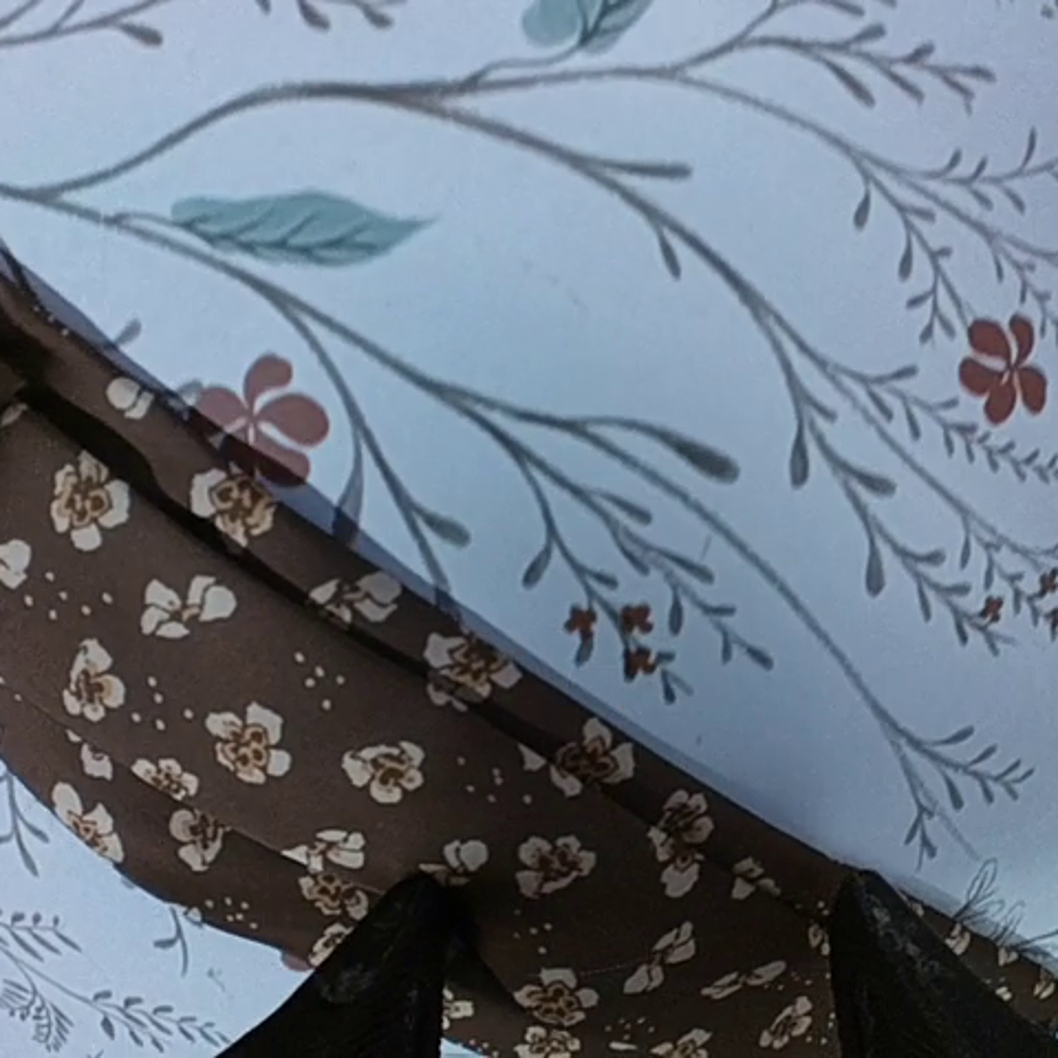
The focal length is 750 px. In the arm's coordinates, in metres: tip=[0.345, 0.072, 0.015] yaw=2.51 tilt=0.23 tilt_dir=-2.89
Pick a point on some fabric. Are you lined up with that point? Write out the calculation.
Fabric: at (199, 677)
Spot straight below the gripper: (633, 894)
Offset right in the picture ≈ -0.052 m
Offset up in the picture ≈ 0.037 m
Picture right, in the arm's axes = (cos(yaw), sin(yaw)) = (cos(2.51), sin(2.51)) = (-0.807, 0.590)
Picture up, in the arm's axes = (-sin(yaw), cos(yaw)) = (-0.590, -0.807)
Move = offset right × picture right + offset up × picture up = -0.052 × (-0.807, 0.590) + 0.037 × (-0.590, -0.807) = (0.020, -0.061) m
Target = tip + move = (0.345, 0.072) + (0.020, -0.061) = (0.365, 0.011) m
Length of the move = √(0.020² + (-0.061)²) = 0.064 m
Lined up (within 0.02 m)? 0.064 ≥ 0.02, so no
